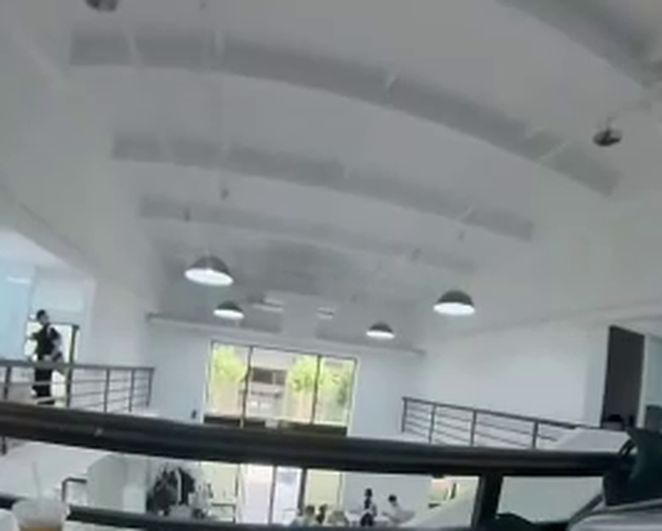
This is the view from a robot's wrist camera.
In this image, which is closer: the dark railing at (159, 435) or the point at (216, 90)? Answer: the dark railing at (159, 435)
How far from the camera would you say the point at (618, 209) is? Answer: 4.01 m
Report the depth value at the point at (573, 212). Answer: 4.58 m
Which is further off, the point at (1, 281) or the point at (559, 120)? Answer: the point at (1, 281)
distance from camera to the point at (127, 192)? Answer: 5.19 m
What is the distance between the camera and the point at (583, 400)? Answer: 3.86 m
